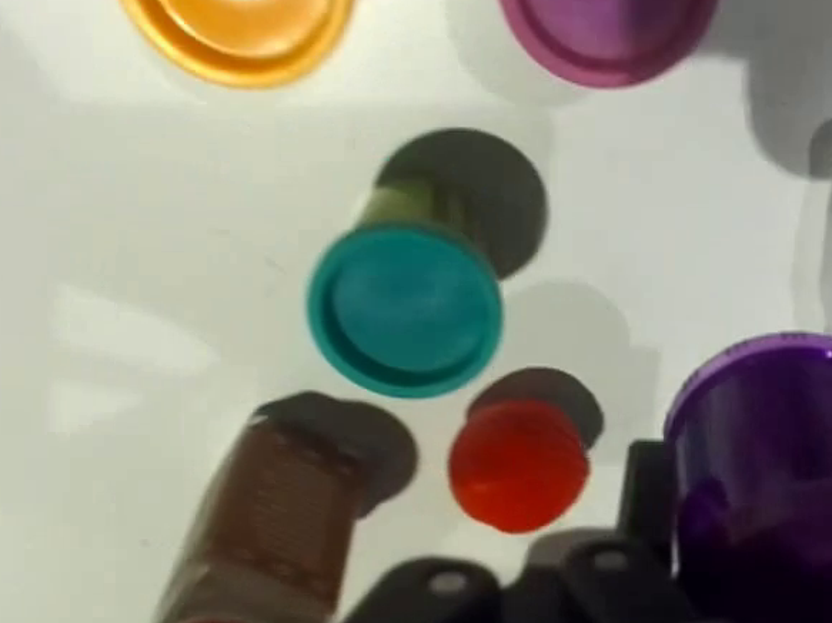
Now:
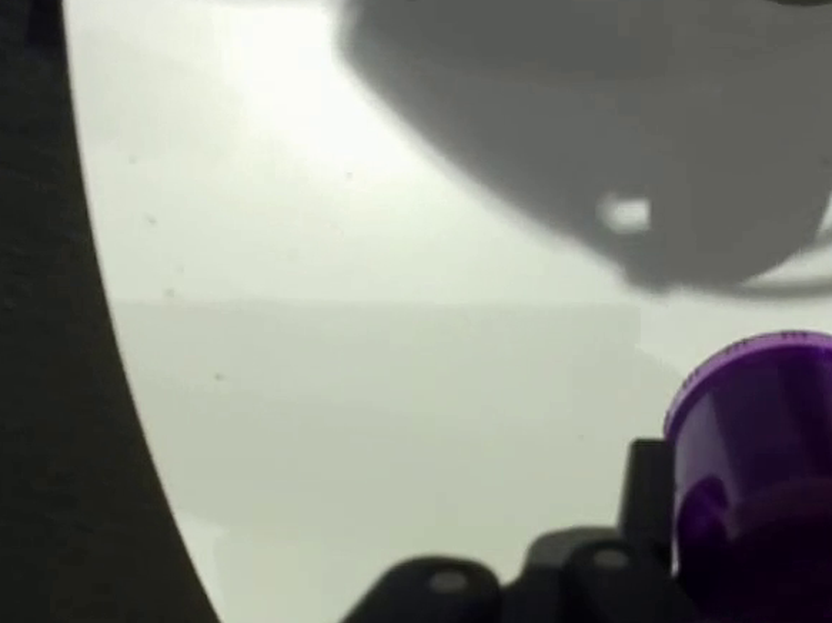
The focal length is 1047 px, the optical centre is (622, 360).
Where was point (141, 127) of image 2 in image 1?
out of view
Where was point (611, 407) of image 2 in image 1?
out of view
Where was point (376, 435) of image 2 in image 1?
out of view
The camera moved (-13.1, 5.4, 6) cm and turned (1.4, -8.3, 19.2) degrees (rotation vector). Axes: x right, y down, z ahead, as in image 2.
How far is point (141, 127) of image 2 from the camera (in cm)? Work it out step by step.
Same point in image 1: out of view, so can't triangulate
Depth ≈ 23.9 cm
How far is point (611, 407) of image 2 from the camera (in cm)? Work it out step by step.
Same point in image 1: out of view, so can't triangulate
Depth ≈ 29.3 cm
